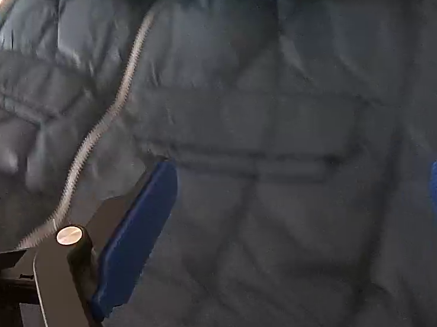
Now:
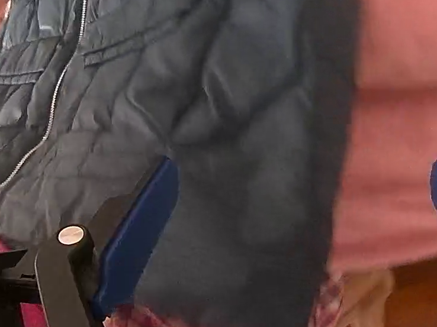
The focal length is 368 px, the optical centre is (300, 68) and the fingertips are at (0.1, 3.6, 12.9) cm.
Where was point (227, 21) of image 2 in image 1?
[395, 195]
